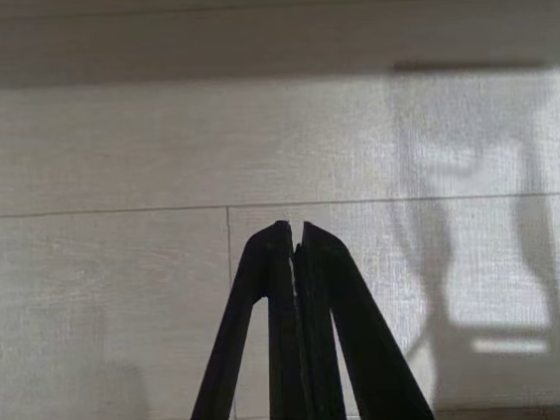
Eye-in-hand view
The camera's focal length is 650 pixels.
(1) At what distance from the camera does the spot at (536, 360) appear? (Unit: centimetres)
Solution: 59.6
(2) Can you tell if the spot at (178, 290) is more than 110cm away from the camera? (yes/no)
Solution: no
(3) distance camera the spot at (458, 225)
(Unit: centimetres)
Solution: 61.4
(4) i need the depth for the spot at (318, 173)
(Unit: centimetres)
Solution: 61.8
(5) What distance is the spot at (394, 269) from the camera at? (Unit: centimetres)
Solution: 60.5
